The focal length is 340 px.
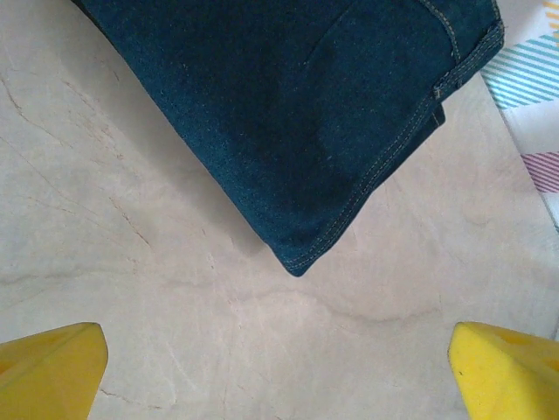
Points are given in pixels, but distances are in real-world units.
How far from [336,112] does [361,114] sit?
0.056 ft

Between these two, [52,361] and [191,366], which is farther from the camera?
[191,366]

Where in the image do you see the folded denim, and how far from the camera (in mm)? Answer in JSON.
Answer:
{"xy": [288, 114], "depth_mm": 198}

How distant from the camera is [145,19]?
148 mm

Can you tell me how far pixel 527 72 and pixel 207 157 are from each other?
0.418 m

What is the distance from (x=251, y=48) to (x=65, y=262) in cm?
16.7

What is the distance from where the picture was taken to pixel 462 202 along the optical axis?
0.423m

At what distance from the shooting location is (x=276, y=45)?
0.184 meters

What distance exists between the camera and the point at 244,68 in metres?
0.177

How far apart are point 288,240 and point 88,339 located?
0.150 metres

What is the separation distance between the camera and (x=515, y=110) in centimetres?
44.7

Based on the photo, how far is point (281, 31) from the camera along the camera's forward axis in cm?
18.5

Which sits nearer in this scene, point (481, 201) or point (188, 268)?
point (188, 268)

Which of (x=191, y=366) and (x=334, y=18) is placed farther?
(x=191, y=366)

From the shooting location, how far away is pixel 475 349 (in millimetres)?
83

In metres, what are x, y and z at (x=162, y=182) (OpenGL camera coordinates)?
(-0.077, 0.020, -0.236)

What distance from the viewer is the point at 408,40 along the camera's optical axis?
209mm

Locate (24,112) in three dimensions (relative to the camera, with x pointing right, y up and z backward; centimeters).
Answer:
(-14.2, 5.6, -19.3)
